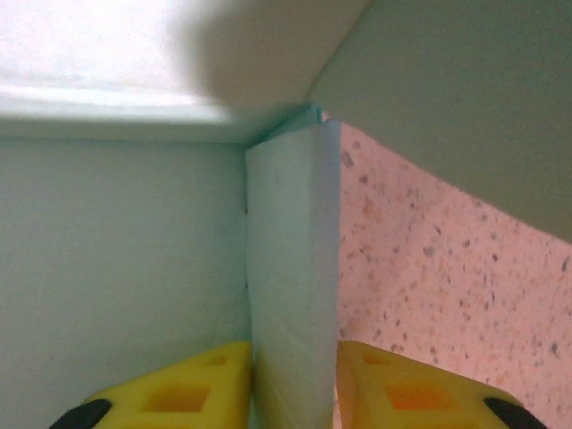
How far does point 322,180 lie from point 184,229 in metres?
0.047

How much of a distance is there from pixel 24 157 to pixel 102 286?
0.107 ft

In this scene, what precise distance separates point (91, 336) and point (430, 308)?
0.318ft

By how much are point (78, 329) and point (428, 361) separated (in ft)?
0.335

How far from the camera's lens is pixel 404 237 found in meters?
0.113

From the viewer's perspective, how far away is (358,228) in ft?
0.354

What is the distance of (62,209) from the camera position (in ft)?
0.274

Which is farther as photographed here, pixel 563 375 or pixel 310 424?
pixel 563 375

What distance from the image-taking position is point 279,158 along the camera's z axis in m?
0.070

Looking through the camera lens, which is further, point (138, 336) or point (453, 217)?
point (453, 217)

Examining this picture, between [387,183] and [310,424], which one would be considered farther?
[387,183]

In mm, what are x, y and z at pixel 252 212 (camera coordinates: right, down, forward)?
(-8, 0, 90)

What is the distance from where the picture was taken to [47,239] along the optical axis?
0.083 meters

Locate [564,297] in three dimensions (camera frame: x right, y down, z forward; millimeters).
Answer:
(105, 31, 138)

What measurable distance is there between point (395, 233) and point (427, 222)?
1.2 centimetres

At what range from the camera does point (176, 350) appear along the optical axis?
0.309ft

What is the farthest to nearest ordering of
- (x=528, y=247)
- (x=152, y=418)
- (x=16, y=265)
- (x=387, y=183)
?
1. (x=528, y=247)
2. (x=387, y=183)
3. (x=16, y=265)
4. (x=152, y=418)

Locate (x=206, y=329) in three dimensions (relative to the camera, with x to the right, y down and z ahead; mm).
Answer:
(-20, 29, 96)

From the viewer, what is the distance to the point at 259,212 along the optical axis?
8.5 centimetres

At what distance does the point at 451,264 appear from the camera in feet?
0.393

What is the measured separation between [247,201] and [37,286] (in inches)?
2.01

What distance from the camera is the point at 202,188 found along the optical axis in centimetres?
9.3

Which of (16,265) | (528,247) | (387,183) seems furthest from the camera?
(528,247)
